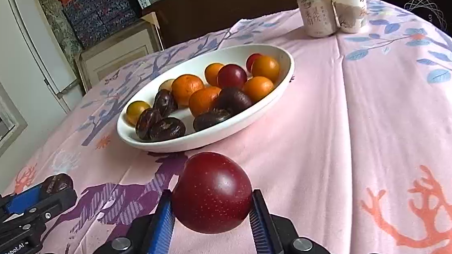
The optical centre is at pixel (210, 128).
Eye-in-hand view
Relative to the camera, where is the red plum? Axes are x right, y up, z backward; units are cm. 0.0, -2.5, -10.4
